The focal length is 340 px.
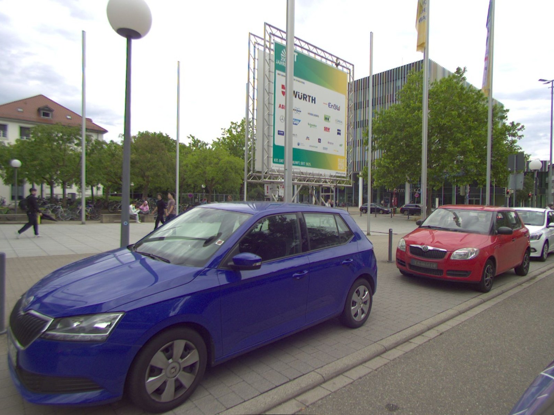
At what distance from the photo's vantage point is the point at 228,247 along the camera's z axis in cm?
447

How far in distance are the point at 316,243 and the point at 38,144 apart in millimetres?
22844

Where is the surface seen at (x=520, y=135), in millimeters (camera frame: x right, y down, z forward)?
(16236, -4654, 22978)

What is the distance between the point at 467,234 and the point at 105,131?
56866mm

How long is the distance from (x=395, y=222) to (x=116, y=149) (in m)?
20.7

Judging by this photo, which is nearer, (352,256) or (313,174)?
(352,256)

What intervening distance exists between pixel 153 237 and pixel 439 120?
25.1 meters

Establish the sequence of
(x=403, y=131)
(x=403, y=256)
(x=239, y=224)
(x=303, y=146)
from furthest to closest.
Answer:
1. (x=403, y=131)
2. (x=303, y=146)
3. (x=403, y=256)
4. (x=239, y=224)

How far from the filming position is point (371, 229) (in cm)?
2093

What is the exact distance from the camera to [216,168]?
3022 centimetres

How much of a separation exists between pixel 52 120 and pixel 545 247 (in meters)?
57.3

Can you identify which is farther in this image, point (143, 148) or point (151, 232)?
point (143, 148)

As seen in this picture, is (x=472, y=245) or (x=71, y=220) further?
(x=71, y=220)

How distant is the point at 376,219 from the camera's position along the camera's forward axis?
28751mm

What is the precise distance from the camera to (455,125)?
80.2ft

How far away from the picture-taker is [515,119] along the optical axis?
22.5m

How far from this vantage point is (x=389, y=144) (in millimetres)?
27217

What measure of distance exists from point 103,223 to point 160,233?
714 inches

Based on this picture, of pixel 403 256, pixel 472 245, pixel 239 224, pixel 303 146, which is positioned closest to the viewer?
pixel 239 224

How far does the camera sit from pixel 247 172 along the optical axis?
8433 millimetres

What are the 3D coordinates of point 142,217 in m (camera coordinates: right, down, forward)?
(-8.50, 0.59, 21.73)

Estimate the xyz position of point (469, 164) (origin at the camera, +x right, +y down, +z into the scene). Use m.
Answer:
(12.92, -2.77, 23.06)

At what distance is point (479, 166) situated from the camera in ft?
78.7
